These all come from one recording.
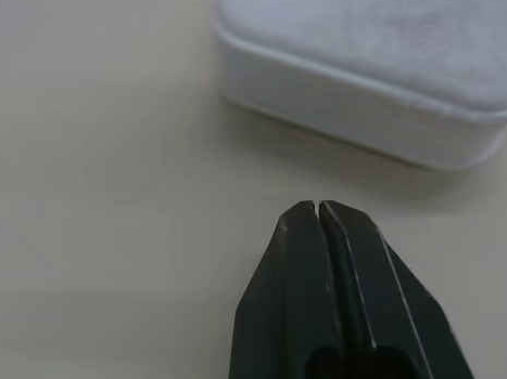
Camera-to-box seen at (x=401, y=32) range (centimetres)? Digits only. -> 10.0
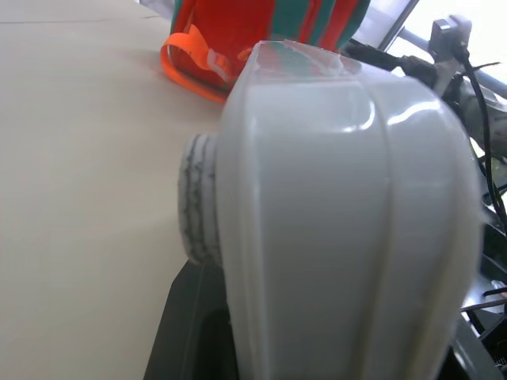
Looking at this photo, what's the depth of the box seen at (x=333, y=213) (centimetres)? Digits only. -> 5.2
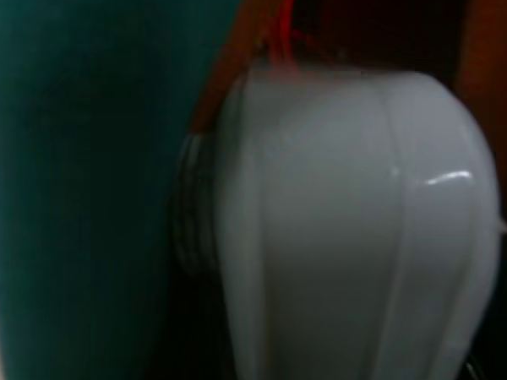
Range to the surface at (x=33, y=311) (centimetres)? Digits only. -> 7.3
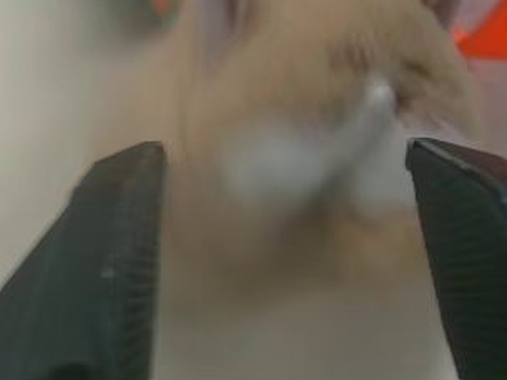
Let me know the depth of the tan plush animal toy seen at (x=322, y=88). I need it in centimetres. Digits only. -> 10.8
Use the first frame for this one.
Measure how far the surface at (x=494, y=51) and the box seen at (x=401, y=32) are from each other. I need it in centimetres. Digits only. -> 2.2
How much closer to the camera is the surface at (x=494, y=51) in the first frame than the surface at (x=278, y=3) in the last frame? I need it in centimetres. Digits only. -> 2.0
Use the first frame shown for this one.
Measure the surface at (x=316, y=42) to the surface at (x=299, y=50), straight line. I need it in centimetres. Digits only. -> 0.5
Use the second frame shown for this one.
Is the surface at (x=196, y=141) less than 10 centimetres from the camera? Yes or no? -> yes
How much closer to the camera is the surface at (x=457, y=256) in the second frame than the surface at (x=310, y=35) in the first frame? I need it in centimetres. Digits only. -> 4.7
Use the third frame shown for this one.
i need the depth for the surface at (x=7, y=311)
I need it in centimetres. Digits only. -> 7.1
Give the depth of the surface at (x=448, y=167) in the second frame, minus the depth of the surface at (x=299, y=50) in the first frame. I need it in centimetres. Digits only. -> -4.9
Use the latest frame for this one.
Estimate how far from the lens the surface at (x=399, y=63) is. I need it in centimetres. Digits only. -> 11.3
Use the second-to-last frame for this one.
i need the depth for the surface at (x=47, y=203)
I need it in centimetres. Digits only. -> 7.1
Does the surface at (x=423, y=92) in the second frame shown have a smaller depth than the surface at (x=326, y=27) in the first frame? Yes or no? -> yes
